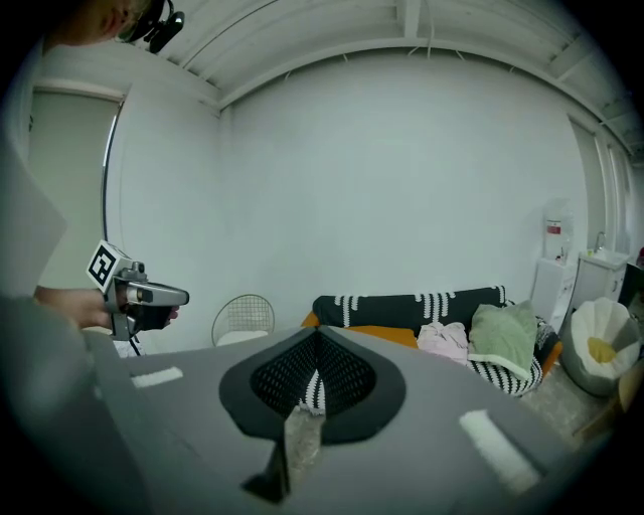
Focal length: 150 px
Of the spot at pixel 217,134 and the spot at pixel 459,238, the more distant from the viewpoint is the spot at pixel 217,134.
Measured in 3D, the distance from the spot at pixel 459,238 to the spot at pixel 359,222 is 0.87m.
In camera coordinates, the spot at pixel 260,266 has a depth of 1.53m.
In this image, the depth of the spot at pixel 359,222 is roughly 1.22m.
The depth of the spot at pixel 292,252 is 1.42m.
